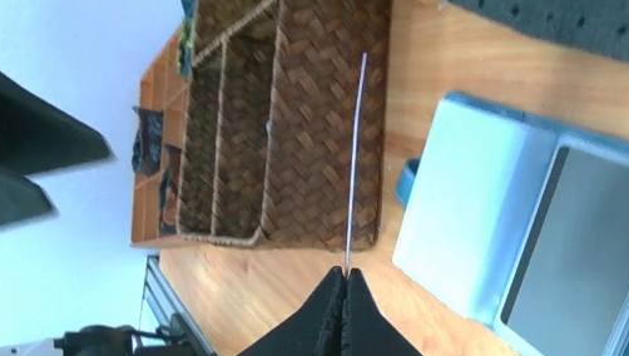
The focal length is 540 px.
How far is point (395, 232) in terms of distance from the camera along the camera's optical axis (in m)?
0.33

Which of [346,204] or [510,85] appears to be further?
[346,204]

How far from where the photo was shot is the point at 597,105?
219 mm

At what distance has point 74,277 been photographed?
0.87 metres

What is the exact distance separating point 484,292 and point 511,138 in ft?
0.24

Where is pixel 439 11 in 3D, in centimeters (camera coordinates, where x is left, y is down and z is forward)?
(-7.5, -9.8, 31.9)

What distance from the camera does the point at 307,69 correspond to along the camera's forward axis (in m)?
0.33

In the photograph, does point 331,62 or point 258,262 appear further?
point 258,262

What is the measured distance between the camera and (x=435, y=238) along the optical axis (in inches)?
10.74

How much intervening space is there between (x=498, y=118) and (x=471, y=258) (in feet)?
0.22

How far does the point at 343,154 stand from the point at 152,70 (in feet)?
1.76

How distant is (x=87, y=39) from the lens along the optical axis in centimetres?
81.5

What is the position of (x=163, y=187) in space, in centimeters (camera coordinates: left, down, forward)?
(18.1, 1.3, 67.6)

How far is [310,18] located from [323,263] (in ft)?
0.58

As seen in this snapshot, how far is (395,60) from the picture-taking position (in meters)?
0.35

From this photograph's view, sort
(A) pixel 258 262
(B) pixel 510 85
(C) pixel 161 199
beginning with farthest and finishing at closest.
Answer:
(C) pixel 161 199, (A) pixel 258 262, (B) pixel 510 85

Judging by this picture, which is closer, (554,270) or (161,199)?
(554,270)

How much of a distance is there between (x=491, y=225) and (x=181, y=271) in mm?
584

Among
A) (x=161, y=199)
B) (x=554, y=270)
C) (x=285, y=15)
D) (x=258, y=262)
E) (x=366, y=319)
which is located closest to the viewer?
(x=366, y=319)

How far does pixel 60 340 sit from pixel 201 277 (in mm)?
165

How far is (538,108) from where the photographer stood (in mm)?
245

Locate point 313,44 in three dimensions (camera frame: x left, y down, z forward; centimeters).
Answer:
(-0.1, -8.1, 33.3)

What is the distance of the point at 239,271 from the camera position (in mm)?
557
